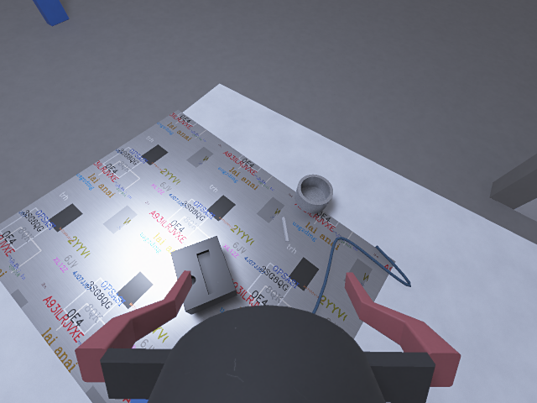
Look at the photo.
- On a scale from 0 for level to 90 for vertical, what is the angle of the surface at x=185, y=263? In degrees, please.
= 0
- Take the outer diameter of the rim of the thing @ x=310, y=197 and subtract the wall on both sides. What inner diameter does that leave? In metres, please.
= 0.046
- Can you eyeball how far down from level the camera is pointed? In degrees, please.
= 60
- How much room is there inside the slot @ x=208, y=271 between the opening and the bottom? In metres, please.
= 0.007
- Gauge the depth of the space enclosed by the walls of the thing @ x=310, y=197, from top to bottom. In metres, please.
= 0.025
